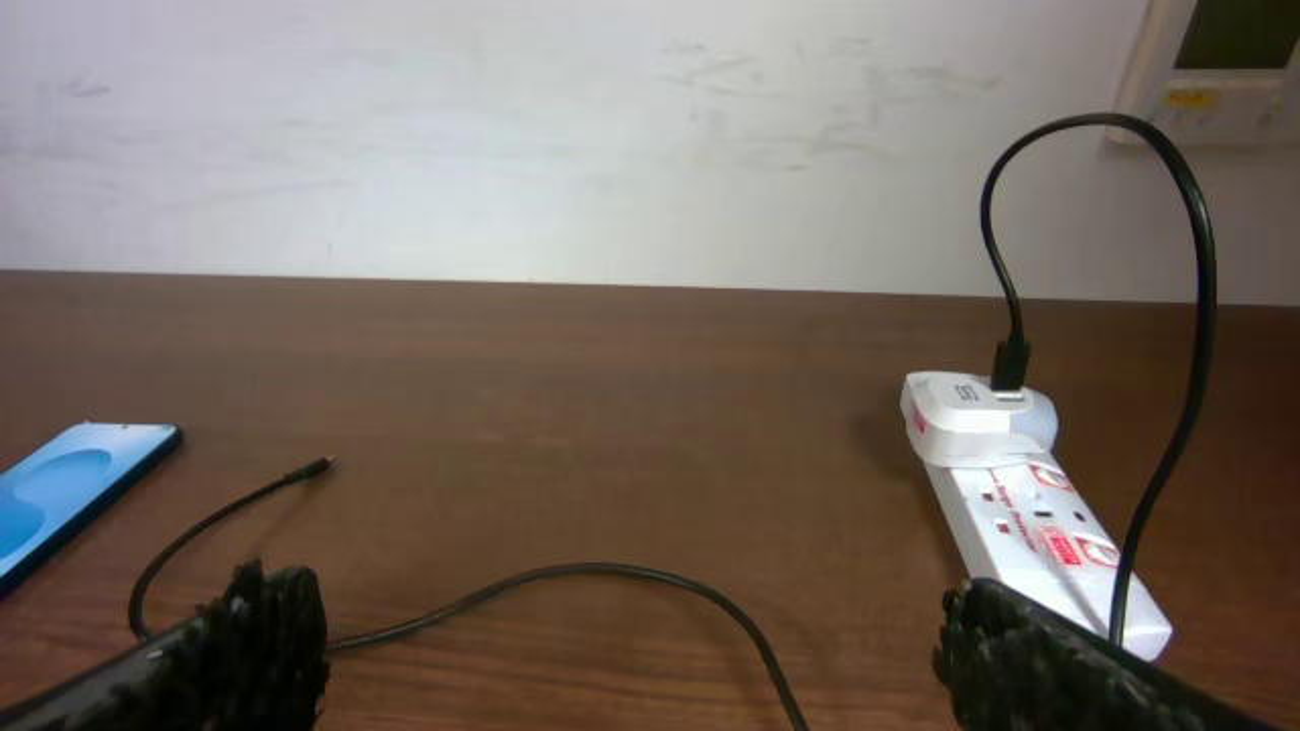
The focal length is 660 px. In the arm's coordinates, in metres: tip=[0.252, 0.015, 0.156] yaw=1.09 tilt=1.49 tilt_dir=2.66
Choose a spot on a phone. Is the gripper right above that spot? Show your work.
Phone: at (66, 484)
Spot straight below the gripper: below the picture
Gap right in the picture ≈ -0.326 m
Gap up in the picture ≈ 0.219 m
Picture right, in the arm's axes = (cos(yaw), sin(yaw)) = (cos(1.09), sin(1.09)) = (0.462, 0.887)
Picture up, in the arm's axes = (-sin(yaw), cos(yaw)) = (-0.887, 0.462)
Move = gap right · picture right + gap up · picture up = -0.326 · (0.462, 0.887) + 0.219 · (-0.887, 0.462) = (-0.345, -0.188) m
Goal = tip + move = (0.252, 0.015) + (-0.345, -0.188) = (-0.093, -0.173) m
Length of the move = √((-0.345)² + (-0.188)²) = 0.393 m
Lined up (within 0.02 m)? 0.393 ≥ 0.02, so no
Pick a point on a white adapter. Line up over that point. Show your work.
White adapter: at (1036, 545)
Spot straight below the gripper: below the picture
Gap right in the picture ≈ 0.180 m
Gap up in the picture ≈ 0.157 m
Picture right, in the arm's axes = (cos(yaw), sin(yaw)) = (cos(1.09), sin(1.09)) = (0.462, 0.887)
Picture up, in the arm's axes = (-sin(yaw), cos(yaw)) = (-0.887, 0.462)
Move = gap right · picture right + gap up · picture up = 0.180 · (0.462, 0.887) + 0.157 · (-0.887, 0.462) = (-0.056, 0.232) m
Goal = tip + move = (0.252, 0.015) + (-0.056, 0.232) = (0.196, 0.247) m
Length of the move = √((-0.056)² + 0.232²) = 0.239 m
Lined up before moving (within 0.02 m)? 0.239 ≥ 0.02, so no
